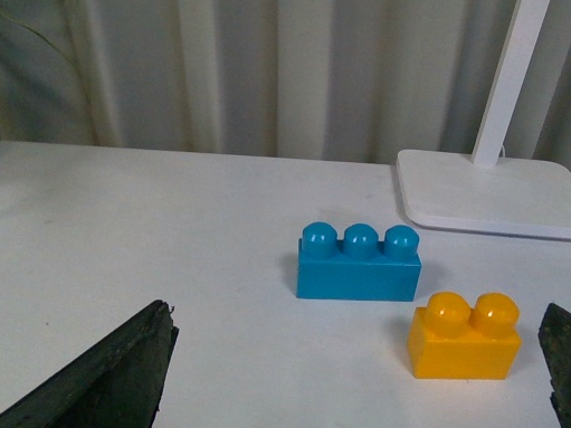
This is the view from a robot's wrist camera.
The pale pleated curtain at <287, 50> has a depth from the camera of 23.0 inches.
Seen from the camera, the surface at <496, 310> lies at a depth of 10.6 inches.
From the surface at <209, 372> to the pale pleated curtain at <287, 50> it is 17.0 inches.
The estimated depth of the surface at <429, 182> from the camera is 19.8 inches.
